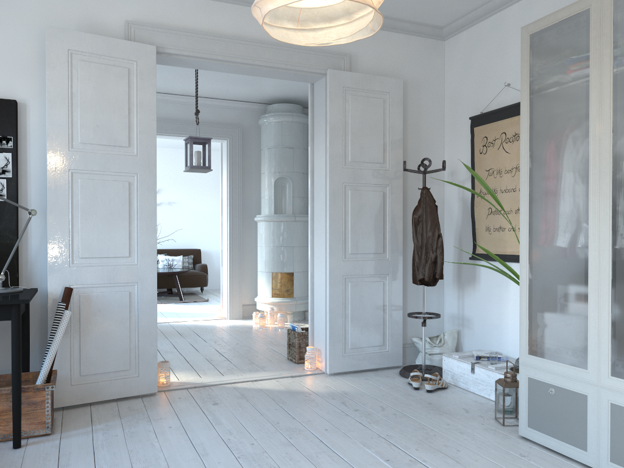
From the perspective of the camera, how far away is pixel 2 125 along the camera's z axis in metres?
3.28

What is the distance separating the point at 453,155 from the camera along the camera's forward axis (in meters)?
4.54

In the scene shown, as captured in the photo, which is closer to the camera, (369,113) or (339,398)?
(339,398)

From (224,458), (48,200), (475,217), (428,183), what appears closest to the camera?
(224,458)

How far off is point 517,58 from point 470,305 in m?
1.89

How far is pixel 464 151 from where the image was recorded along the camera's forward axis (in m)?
4.41

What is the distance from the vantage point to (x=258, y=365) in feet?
14.8

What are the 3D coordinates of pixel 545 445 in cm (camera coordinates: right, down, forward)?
(118, 102, 272)

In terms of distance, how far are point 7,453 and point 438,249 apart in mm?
2962

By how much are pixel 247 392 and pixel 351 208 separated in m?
1.58

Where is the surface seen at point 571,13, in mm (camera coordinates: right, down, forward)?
(1233, -1092, 2563)

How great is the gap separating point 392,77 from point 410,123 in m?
0.40

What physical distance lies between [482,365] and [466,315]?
0.81 meters

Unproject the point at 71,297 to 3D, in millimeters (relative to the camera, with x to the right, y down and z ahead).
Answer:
(-1491, 333, 3352)

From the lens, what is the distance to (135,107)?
11.6ft

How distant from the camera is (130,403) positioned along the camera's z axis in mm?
3480

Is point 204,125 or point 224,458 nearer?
point 224,458

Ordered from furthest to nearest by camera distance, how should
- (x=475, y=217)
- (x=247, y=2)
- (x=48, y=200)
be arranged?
(x=475, y=217), (x=247, y=2), (x=48, y=200)

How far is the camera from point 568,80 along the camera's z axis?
513 centimetres

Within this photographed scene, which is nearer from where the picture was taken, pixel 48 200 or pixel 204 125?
pixel 48 200

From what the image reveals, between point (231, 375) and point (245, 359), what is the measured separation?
22.4 inches

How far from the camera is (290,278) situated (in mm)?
6676

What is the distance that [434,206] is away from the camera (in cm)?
405
